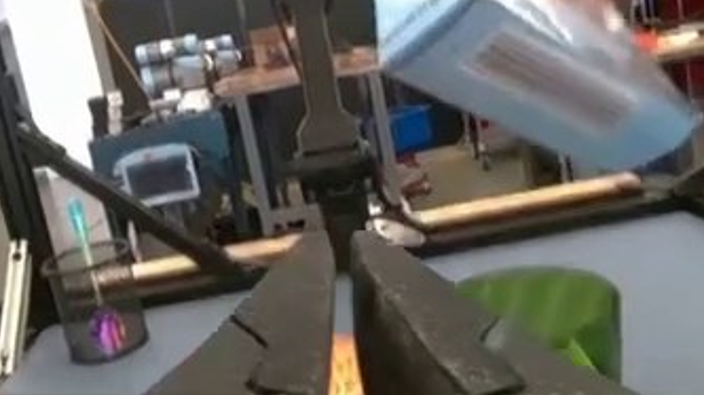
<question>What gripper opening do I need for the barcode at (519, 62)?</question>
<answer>3 cm.</answer>
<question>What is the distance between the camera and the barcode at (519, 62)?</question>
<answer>32 cm.</answer>
